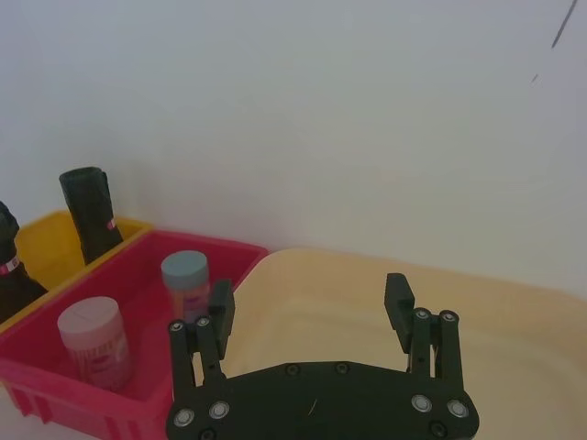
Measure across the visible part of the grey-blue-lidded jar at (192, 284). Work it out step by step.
True span ≈ 4.2 cm
Edge pixels: (168, 288), (208, 283)
Apparent span = √((208 - 168)² + (288 - 283)²) = 40 px
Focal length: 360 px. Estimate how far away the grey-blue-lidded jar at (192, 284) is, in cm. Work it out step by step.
Depth = focal length × true span / apparent span = 360 × 4.2 / 40 = 37.8 cm
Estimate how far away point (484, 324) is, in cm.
39.3
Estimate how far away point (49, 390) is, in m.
0.26
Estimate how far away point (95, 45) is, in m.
0.43
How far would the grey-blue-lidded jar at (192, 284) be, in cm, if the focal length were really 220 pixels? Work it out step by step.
Depth = focal length × true span / apparent span = 220 × 4.2 / 40 = 23.1 cm
